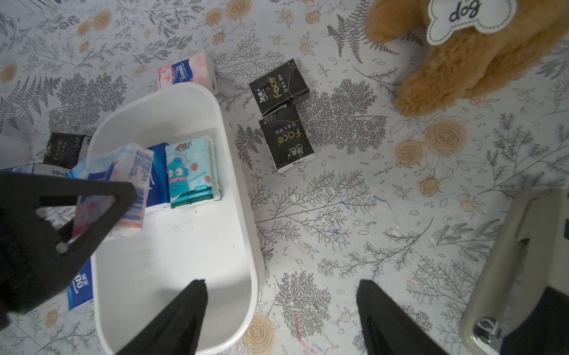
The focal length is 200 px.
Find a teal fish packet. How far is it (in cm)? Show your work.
Location: (190, 156)
Endpoints: (187, 140), (196, 203)
Size in pixels = √((196 - 187)² + (203 - 140)²) = 64 px
True size ≈ 7.0 cm
Distance = focal length · true size / size in pixels = 200 · 7.0 / 64 = 21.9 cm
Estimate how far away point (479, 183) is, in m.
0.203
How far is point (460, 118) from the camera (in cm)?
21.7
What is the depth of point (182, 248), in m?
0.248
